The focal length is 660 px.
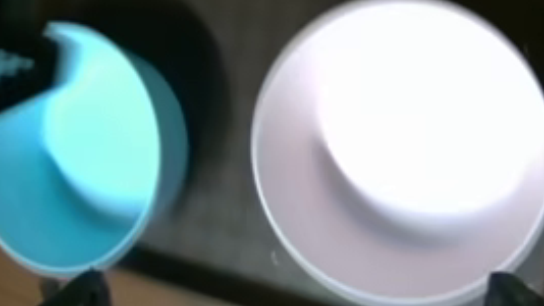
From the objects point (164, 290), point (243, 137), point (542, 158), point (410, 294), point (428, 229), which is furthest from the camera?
point (164, 290)

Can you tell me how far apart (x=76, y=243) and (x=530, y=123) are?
0.234 m

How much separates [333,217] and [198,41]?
0.377 feet

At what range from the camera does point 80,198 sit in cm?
37.6

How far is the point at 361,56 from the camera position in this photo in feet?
0.953

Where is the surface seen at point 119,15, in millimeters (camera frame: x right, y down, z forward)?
(-83, -76, 359)

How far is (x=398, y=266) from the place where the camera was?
0.950ft

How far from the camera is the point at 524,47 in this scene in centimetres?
27.9

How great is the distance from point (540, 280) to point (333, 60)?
0.422 ft

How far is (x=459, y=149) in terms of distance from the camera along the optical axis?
28.9cm

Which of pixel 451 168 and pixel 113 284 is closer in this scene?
pixel 451 168

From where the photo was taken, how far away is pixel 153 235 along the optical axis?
36.0 centimetres

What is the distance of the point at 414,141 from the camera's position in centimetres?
29.7

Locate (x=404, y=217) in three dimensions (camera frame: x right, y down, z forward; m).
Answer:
(0.060, 0.028, 0.302)

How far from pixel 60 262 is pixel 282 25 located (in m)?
0.163

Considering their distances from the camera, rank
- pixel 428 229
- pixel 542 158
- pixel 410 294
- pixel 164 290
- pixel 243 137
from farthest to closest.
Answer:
pixel 164 290 → pixel 243 137 → pixel 428 229 → pixel 410 294 → pixel 542 158

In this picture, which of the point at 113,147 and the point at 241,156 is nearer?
the point at 241,156

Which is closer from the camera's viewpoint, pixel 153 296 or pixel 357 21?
pixel 357 21

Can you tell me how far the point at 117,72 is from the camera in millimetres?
352

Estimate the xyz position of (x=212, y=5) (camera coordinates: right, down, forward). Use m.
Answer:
(-0.030, -0.076, 0.336)

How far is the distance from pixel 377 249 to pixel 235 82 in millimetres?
108

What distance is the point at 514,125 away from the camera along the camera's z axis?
0.895 ft

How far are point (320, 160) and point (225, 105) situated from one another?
0.063 m
